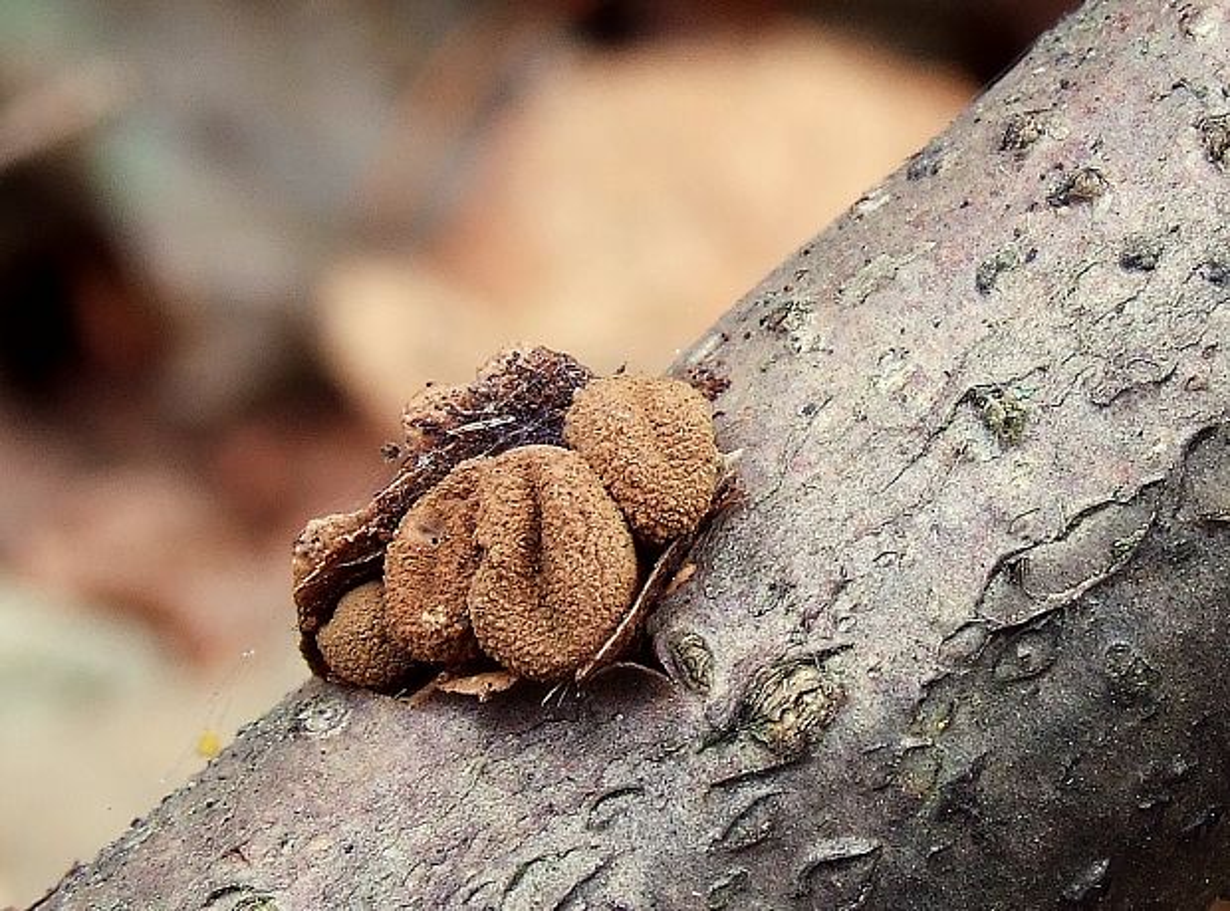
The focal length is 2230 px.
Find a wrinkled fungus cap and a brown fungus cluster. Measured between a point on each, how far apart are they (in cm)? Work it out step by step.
Wrinkled fungus cap: pixel (548, 562), depth: about 9.4 cm
Brown fungus cluster: pixel (508, 526), depth: about 9.4 cm
Offset in the image plane: about 0.2 cm
Depth offset = 9.4 - 9.4 = 0.0 cm
Total distance = sqrt(offset in the image plane^2 + depth offset^2) = sqrt(0.2^2 + 0.0^2) = 0.2 cm
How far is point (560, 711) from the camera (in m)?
0.096
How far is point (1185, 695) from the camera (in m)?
0.095
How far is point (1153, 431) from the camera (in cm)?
9.4
